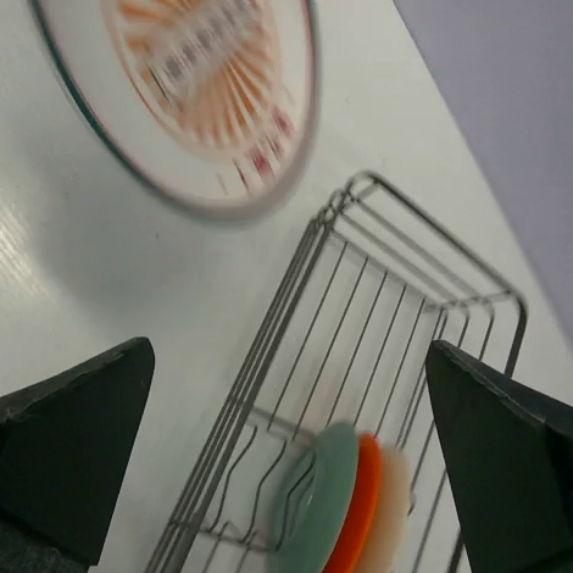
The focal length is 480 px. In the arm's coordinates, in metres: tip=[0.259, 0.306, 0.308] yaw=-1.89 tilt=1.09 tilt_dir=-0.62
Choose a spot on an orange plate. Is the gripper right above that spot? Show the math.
Orange plate: pixel (339, 567)
Where the gripper would land: (133, 353)
Offset right in the image ≈ 0.126 m
Offset up in the image ≈ -0.149 m
Image right, in the arm's axes = (cos(yaw), sin(yaw)) = (cos(-1.89), sin(-1.89)) = (-0.314, -0.949)
Image up, in the arm's axes = (-sin(yaw), cos(yaw)) = (0.949, -0.314)
Move = offset right × image right + offset up × image up = 0.126 × (-0.314, -0.949) + (-0.149) × (0.949, -0.314) = (-0.181, -0.073) m
Target = tip + move = (0.259, 0.306) + (-0.181, -0.073) = (0.078, 0.233) m
Distance to move = √((-0.181)² + (-0.073)²) = 0.195 m
Lined up (within 0.02 m)? 0.195 ≥ 0.02, so no
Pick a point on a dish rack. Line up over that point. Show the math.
Dish rack: pixel (380, 283)
Where the gripper would land: (133, 353)
Offset right in the image ≈ 0.264 m
Offset up in the image ≈ 0.080 m
Image right, in the arm's axes = (cos(yaw), sin(yaw)) = (cos(-1.89), sin(-1.89)) = (-0.314, -0.949)
Image up, in the arm's axes = (-sin(yaw), cos(yaw)) = (0.949, -0.314)
Move = offset right × image right + offset up × image up = 0.264 × (-0.314, -0.949) + 0.080 × (0.949, -0.314) = (-0.007, -0.276) m
Target = tip + move = (0.259, 0.306) + (-0.007, -0.276) = (0.252, 0.030) m
Distance to move = √((-0.007)² + (-0.276)²) = 0.276 m
Lined up before moving (within 0.02 m)? 0.276 ≥ 0.02, so no
